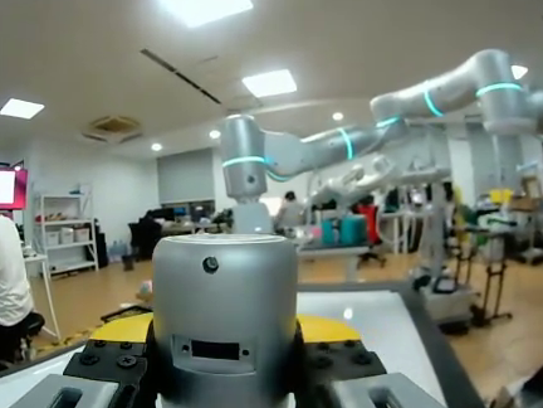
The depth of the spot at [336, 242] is 1.66 metres.
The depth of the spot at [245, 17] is 1.89 metres.
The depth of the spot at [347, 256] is 1.60 metres.
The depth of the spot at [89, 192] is 4.29 metres.
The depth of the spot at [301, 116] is 4.39 metres.
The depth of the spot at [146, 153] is 5.29 metres.
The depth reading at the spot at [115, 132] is 4.06 metres.
